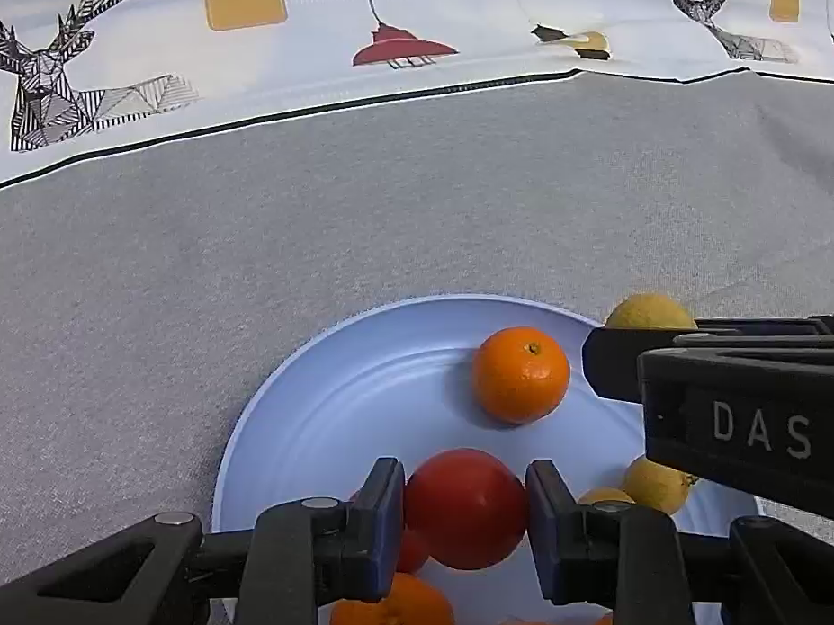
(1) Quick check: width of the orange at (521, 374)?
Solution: 0.040 m
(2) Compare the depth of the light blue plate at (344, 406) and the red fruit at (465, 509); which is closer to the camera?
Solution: the red fruit
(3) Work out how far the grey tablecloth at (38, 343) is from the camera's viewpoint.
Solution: 0.255 m
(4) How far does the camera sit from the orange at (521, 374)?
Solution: 0.263 m
